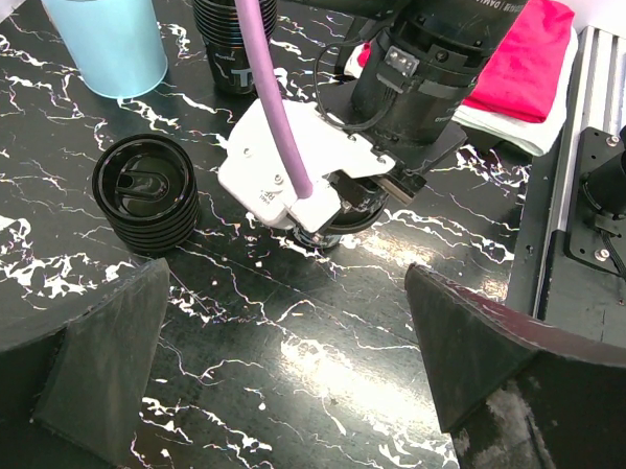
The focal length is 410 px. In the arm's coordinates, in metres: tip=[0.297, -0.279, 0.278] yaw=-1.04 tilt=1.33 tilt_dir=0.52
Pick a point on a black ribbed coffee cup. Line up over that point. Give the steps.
Black ribbed coffee cup: pixel (215, 15)
Going straight down, the gripper lands at: (269, 366)
Error right in the image ≈ -0.068 m
Error up in the image ≈ 0.302 m
Image right, in the arm's axes = (cos(yaw), sin(yaw)) = (cos(-1.04), sin(-1.04)) = (0.506, -0.862)
Image up, in the arm's axes = (-sin(yaw), cos(yaw)) = (0.862, 0.506)
Move = error right × image right + error up × image up = -0.068 × (0.506, -0.862) + 0.302 × (0.862, 0.506) = (0.226, 0.211) m
Goal = tip + move = (0.297, -0.279) + (0.226, 0.211) = (0.523, -0.068) m
Distance to move = √(0.226² + 0.211²) = 0.309 m
Already lined up (within 0.02 m)? 0.309 ≥ 0.02, so no
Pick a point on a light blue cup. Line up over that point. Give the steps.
Light blue cup: pixel (101, 12)
Going straight down, the gripper lands at: (269, 366)
Error right in the image ≈ -0.178 m
Error up in the image ≈ 0.304 m
Image right, in the arm's axes = (cos(yaw), sin(yaw)) = (cos(-1.04), sin(-1.04)) = (0.506, -0.862)
Image up, in the arm's axes = (-sin(yaw), cos(yaw)) = (0.862, 0.506)
Move = error right × image right + error up × image up = -0.178 × (0.506, -0.862) + 0.304 × (0.862, 0.506) = (0.172, 0.307) m
Goal = tip + move = (0.297, -0.279) + (0.172, 0.307) = (0.469, 0.028) m
Distance to move = √(0.172² + 0.307²) = 0.352 m
Already lined up (within 0.02 m)? 0.352 ≥ 0.02, so no
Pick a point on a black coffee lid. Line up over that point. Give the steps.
Black coffee lid: pixel (143, 182)
Going straight down, the gripper lands at: (269, 366)
Error right in the image ≈ -0.126 m
Error up in the image ≈ 0.151 m
Image right, in the arm's axes = (cos(yaw), sin(yaw)) = (cos(-1.04), sin(-1.04)) = (0.506, -0.862)
Image up, in the arm's axes = (-sin(yaw), cos(yaw)) = (0.862, 0.506)
Move = error right × image right + error up × image up = -0.126 × (0.506, -0.862) + 0.151 × (0.862, 0.506) = (0.066, 0.185) m
Goal = tip + move = (0.297, -0.279) + (0.066, 0.185) = (0.363, -0.094) m
Distance to move = √(0.066² + 0.185²) = 0.196 m
Already lined up (within 0.02 m)? 0.196 ≥ 0.02, so no
